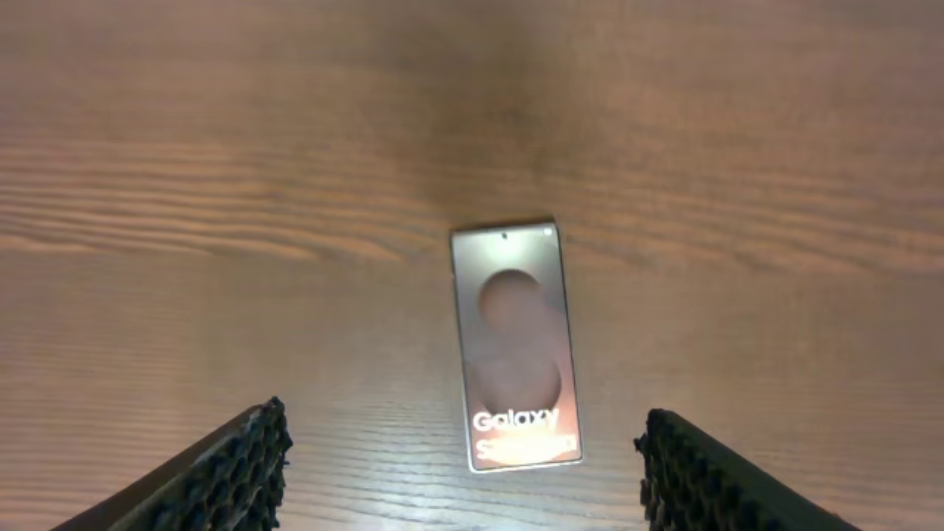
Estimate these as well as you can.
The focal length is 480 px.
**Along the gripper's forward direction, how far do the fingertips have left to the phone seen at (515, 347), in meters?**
0.200 m.

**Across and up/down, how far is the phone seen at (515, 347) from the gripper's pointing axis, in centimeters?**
Right by 2.7 cm, down by 12.2 cm.

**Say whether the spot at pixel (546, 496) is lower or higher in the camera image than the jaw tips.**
Lower.

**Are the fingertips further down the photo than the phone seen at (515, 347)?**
Yes.

